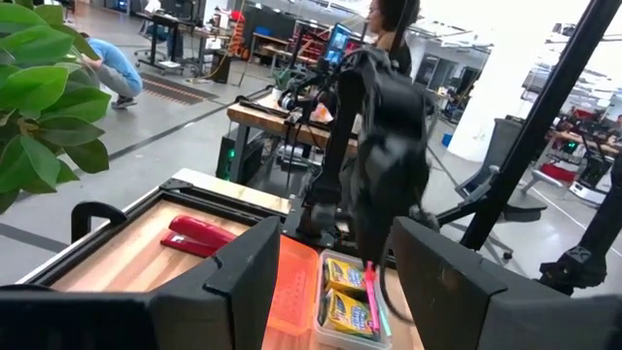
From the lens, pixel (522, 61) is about 4.50 m away.
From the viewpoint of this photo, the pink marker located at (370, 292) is 0.64 m away.
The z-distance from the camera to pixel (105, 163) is 0.24 m.
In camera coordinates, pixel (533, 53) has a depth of 4.43 m.
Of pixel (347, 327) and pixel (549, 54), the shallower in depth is pixel (347, 327).
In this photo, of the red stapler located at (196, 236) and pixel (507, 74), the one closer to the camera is the red stapler located at (196, 236).
